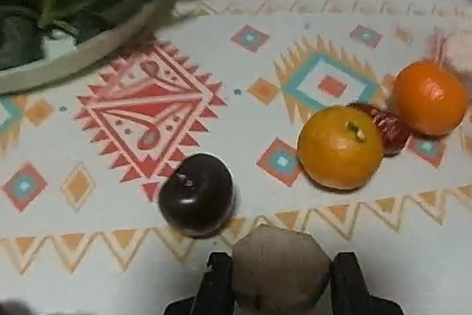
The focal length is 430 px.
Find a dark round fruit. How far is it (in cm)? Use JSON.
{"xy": [196, 194], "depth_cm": 14.2}
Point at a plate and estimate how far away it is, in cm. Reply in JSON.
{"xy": [7, 82], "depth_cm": 18.0}
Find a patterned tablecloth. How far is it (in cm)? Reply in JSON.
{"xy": [461, 274], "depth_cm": 15.7}
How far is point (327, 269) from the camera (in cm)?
12.2
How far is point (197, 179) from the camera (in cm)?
14.5
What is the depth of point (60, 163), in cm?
16.9
